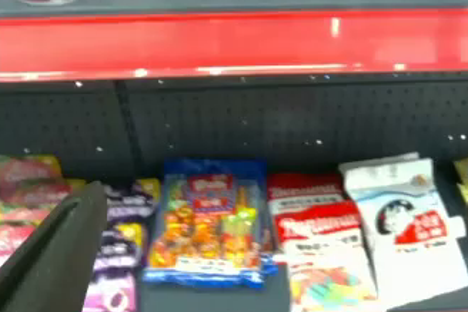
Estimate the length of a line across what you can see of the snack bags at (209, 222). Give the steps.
Physical size ≈ 16.0 cm
Opposite edges: (156, 221), (267, 224)
Size in pixels = √((267 - 156)² + (224 - 221)²) = 111 px
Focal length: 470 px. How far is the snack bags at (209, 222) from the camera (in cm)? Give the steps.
Distance = focal length × physical size / size in pixels = 470 × 16.0 / 111 = 67.7 cm
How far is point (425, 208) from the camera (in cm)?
66.9
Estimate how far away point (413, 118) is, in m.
0.73
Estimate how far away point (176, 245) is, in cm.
64.3
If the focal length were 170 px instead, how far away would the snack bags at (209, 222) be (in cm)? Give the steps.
Distance = focal length × physical size / size in pixels = 170 × 16.0 / 111 = 24.5 cm
